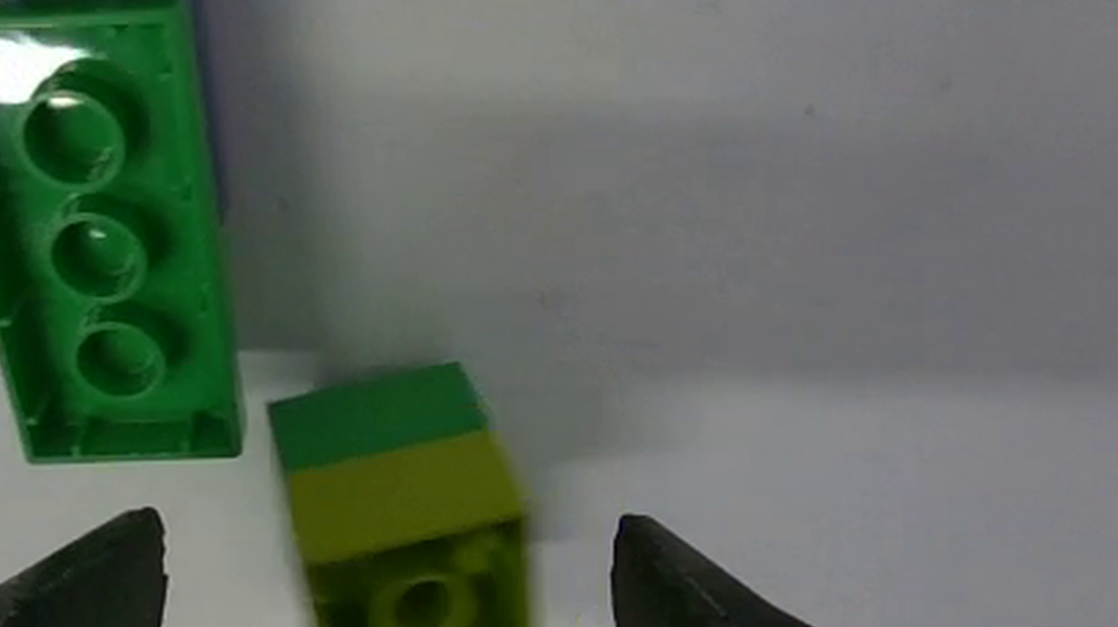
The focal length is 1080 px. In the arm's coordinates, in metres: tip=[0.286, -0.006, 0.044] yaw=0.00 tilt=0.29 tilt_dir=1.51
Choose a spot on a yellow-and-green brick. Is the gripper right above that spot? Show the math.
Yellow-and-green brick: pixel (402, 576)
Spot straight below the gripper: (384, 535)
Error right in the image ≈ 0.003 m
Error up in the image ≈ 0.012 m, after correcting for the viewing angle (in raw pixels, the point is below the landing spot)
Image right, in the arm's axes = (cos(yaw), sin(yaw)) = (cos(0.00), sin(0.00)) = (1.000, 0.000)
Image up, in the arm's axes = (-sin(yaw), cos(yaw)) = (0.000, 1.000)
Move = error right · image right + error up · image up = 0.003 · (1.000, 0.000) + 0.012 · (0.000, 1.000) = (0.003, 0.012) m
Target = tip + move = (0.286, -0.006) + (0.003, 0.012) = (0.289, 0.006) m
Distance to move = √(0.003² + 0.012²) = 0.012 m
Lined up (within 0.02 m)? 0.012 < 0.02, so yes
